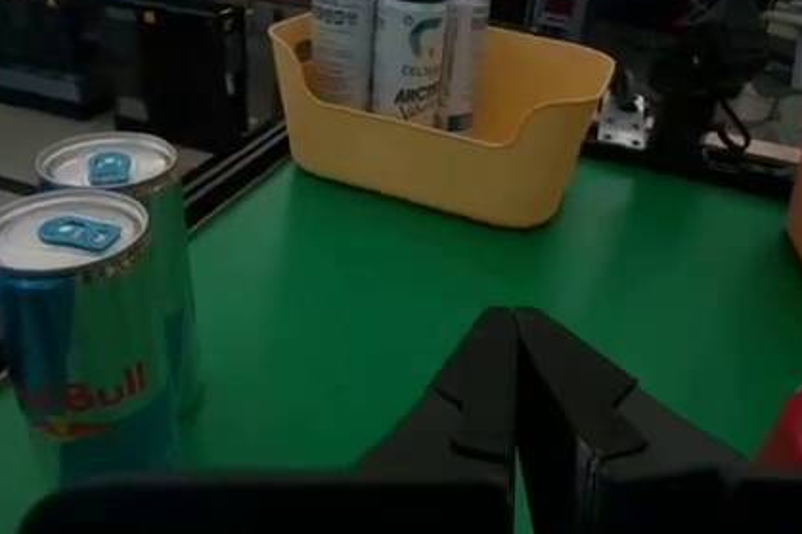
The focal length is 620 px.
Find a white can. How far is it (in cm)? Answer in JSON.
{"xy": [410, 39], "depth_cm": 49.6}
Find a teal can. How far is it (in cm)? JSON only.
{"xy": [121, 163], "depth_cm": 25.3}
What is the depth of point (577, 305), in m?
0.436
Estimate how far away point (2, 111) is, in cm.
250.9
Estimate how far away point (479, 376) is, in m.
0.077
